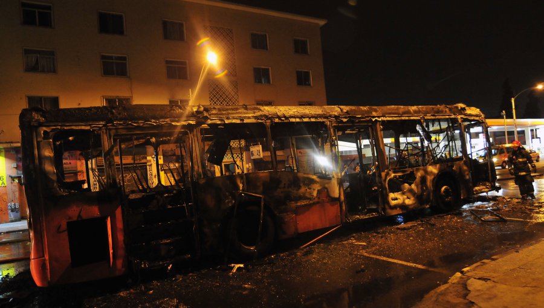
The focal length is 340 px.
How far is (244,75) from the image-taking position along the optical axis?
24.8m

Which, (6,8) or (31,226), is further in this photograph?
(6,8)

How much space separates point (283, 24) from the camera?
26781 millimetres

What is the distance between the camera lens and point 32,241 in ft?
16.3

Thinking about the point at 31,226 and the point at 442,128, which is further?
the point at 442,128

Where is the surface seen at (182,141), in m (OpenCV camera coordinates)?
(-1.79, -0.26, 6.75)

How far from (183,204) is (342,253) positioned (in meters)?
3.16

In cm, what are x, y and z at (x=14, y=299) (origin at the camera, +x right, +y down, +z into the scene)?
(-411, 233, 536)

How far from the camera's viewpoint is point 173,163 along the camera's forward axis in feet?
23.6

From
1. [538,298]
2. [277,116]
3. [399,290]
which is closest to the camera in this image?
[538,298]

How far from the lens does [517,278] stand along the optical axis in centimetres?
418

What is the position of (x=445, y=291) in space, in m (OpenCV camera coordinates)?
(2.14, 1.69, 4.13)

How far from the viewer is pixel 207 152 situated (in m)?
6.94

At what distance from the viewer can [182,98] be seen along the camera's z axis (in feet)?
74.1

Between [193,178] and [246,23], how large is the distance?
2156cm

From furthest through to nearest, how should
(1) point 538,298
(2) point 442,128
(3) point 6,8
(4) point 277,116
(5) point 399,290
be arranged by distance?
1. (3) point 6,8
2. (2) point 442,128
3. (4) point 277,116
4. (5) point 399,290
5. (1) point 538,298

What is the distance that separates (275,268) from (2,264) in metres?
7.40

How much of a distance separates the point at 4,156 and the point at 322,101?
22.0 meters

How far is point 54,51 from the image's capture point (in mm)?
19391

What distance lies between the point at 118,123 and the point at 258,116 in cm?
261

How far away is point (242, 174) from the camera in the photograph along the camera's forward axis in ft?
21.3

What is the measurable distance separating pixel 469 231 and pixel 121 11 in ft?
72.5
